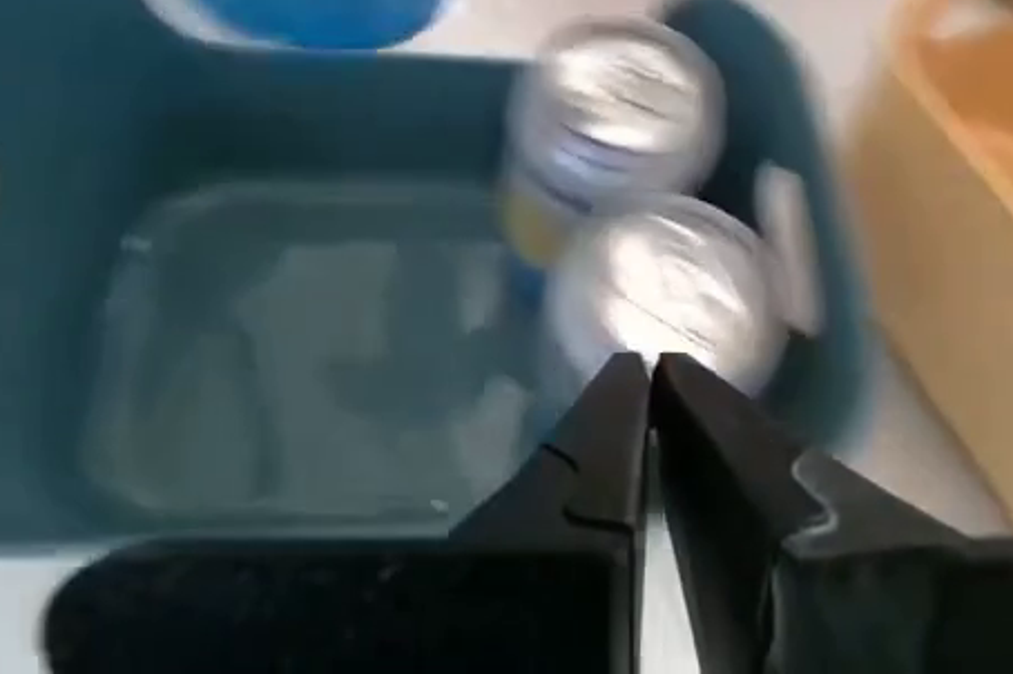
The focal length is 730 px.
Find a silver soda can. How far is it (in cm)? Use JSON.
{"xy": [619, 101], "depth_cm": 22.4}
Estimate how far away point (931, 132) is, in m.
0.254
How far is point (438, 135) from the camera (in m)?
0.301
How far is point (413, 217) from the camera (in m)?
0.330
